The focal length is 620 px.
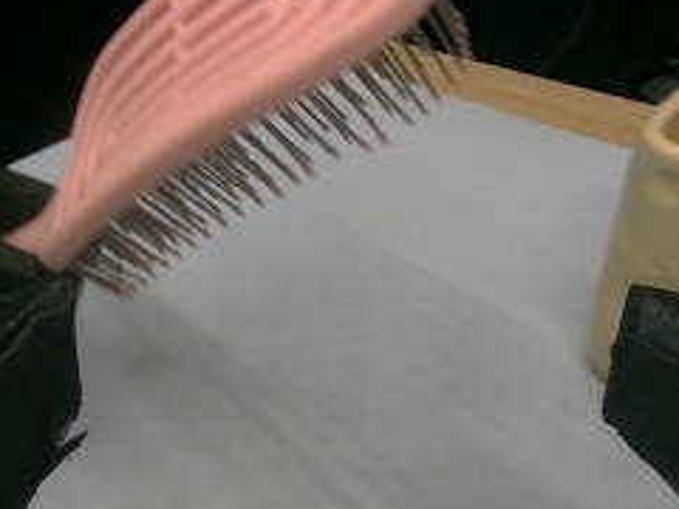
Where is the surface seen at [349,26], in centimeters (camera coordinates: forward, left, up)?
(11.3, -0.1, 4.1)

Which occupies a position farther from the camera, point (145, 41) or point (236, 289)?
point (236, 289)

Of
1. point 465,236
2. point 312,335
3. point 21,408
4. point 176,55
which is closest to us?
point 21,408

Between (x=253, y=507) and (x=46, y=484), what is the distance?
89 millimetres

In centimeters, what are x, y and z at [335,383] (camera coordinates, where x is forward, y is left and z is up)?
(27.2, 0.2, -5.7)

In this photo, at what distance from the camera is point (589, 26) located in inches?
57.23

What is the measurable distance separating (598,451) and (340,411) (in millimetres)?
99

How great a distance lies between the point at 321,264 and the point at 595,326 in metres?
0.141

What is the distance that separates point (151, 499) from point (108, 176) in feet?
0.495

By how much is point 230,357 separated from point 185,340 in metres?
0.028

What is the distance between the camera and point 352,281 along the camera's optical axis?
1.058ft

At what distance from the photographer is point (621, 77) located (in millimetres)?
1662

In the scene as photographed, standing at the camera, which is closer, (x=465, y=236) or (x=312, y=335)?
(x=312, y=335)

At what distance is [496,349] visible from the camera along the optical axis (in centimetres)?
28.0

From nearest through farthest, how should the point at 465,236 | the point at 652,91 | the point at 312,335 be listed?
1. the point at 312,335
2. the point at 465,236
3. the point at 652,91

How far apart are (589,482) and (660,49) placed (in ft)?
5.977

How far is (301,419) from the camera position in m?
0.258

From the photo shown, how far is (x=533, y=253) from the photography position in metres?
0.329

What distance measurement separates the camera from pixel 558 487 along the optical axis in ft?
0.747

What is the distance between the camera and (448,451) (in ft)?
0.793

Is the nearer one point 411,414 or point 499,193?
point 411,414

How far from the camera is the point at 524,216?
35.4 cm

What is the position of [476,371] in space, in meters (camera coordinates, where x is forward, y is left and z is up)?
(0.271, -0.059, -0.051)
